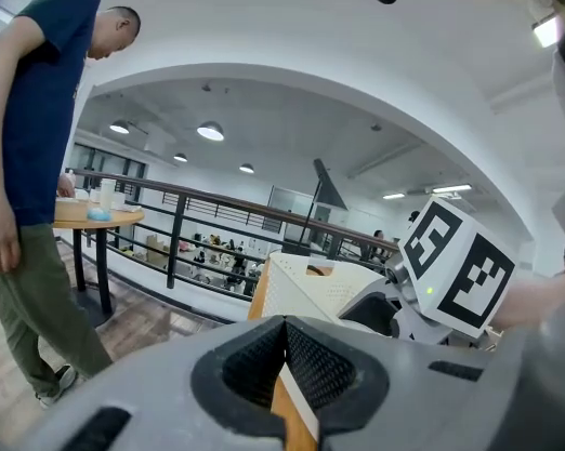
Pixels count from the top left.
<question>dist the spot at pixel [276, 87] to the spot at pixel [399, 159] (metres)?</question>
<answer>3.383</answer>
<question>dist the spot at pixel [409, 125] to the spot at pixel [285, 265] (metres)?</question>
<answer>1.817</answer>
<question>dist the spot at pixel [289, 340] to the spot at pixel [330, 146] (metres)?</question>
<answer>4.809</answer>
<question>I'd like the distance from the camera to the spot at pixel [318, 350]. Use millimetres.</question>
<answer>65</answer>
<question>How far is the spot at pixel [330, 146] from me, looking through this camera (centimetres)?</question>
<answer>414.4</answer>
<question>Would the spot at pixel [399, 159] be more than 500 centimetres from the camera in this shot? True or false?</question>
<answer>false</answer>
